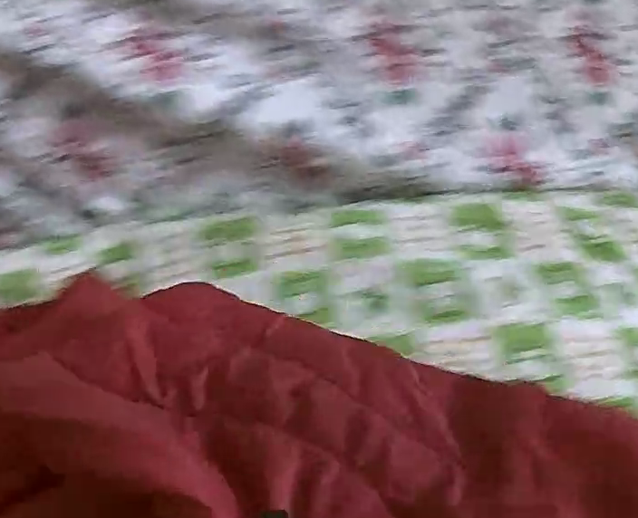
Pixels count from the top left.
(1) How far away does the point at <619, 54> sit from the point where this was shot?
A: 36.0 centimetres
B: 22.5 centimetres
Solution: A
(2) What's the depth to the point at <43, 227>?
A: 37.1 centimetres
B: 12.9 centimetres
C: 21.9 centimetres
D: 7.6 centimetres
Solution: A
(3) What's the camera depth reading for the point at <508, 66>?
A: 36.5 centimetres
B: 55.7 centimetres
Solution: A
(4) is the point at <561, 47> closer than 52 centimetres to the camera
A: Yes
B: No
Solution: A
